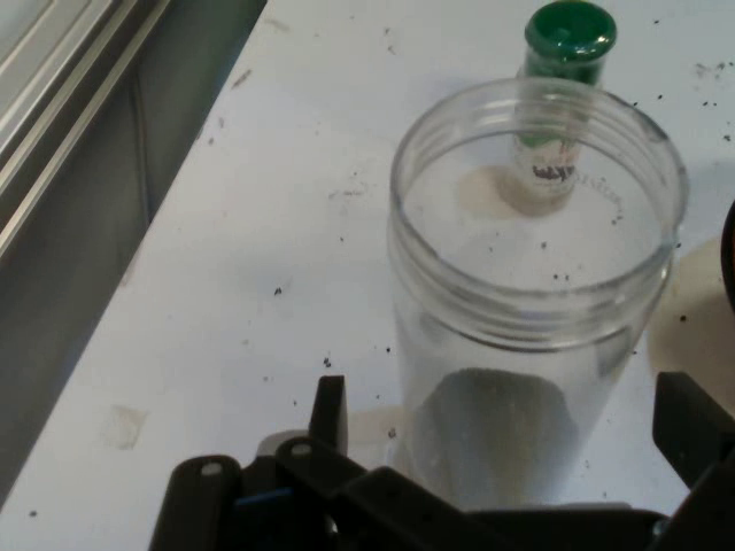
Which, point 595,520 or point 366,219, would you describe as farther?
point 366,219

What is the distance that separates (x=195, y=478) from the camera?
121mm

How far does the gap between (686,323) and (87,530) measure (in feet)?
0.92

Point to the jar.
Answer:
(535, 310)

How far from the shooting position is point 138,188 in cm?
75.4

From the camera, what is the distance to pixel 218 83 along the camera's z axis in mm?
875

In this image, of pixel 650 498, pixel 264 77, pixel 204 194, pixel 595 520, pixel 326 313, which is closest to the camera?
pixel 595 520

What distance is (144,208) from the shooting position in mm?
775

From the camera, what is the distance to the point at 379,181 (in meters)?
0.39

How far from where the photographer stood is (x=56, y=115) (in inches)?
19.19

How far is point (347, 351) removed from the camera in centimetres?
33.4

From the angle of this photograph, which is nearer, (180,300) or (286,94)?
(180,300)

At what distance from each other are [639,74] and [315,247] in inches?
8.75

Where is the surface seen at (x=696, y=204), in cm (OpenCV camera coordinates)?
(16.9, -3.7, 36.1)

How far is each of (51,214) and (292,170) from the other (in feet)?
1.05

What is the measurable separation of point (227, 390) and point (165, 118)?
52.3 centimetres

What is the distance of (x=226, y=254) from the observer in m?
0.37

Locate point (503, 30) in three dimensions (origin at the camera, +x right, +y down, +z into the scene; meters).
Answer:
(0.088, -0.160, 0.452)

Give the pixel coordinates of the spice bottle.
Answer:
(561, 70)
